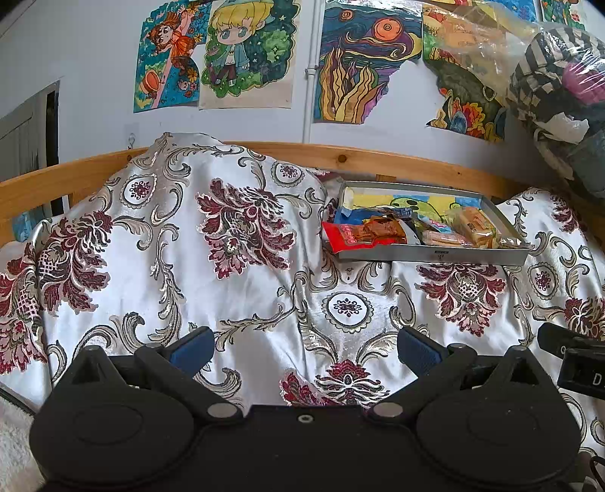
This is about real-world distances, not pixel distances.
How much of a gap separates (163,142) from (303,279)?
1.189ft

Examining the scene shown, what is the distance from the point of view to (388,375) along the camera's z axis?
0.932 feet

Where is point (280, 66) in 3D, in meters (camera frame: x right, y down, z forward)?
(-0.063, -0.489, 0.587)

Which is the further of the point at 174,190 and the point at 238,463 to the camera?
the point at 174,190

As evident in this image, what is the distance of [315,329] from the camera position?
1.059ft

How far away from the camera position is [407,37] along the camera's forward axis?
1.684 feet

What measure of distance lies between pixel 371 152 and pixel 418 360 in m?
0.571

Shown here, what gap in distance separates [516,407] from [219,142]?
560 millimetres

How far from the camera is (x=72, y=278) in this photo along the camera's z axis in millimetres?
230

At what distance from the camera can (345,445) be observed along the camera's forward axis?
49mm

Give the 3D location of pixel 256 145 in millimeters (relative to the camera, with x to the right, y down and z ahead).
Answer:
(-116, -269, 619)

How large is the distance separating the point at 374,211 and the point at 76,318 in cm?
53.2

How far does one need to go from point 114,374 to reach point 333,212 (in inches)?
20.44

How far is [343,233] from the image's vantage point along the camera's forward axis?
1.364 feet

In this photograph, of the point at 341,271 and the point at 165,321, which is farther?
the point at 341,271

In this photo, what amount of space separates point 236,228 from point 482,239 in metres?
0.387

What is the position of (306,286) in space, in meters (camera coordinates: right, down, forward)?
(0.001, 0.033, 0.370)

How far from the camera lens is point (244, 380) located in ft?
0.818

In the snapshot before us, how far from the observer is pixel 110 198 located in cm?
34.5

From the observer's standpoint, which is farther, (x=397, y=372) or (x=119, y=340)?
(x=397, y=372)

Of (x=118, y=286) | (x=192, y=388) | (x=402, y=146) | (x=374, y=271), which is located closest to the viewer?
(x=192, y=388)

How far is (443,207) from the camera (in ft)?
1.884

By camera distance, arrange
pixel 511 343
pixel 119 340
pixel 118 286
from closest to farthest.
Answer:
pixel 119 340 → pixel 118 286 → pixel 511 343
